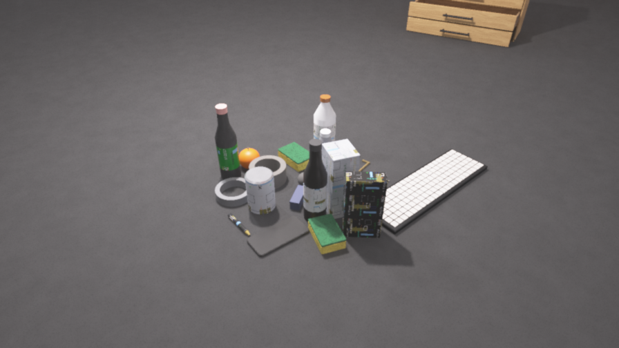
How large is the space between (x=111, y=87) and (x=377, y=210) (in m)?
1.354

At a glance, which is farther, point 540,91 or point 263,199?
point 540,91

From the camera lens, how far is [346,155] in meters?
0.955

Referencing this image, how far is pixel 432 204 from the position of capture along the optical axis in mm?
1081

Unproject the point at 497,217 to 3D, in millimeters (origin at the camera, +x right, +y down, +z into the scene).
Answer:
(496, 116, 1057)

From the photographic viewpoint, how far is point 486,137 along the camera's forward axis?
1.385 metres

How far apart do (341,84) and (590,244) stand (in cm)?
108.9

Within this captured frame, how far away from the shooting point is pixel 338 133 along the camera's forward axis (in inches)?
55.37

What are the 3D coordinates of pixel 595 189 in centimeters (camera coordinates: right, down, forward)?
(82.2, 4.5, 115.2)

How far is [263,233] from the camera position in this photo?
1.003 meters

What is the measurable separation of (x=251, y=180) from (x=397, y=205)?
392 millimetres

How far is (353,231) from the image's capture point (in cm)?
99.0

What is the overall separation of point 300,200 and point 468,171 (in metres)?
0.517

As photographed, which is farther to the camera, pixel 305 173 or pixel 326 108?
pixel 326 108

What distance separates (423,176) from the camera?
1.178 m

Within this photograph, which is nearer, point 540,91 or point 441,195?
point 441,195

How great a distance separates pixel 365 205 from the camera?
0.937 m
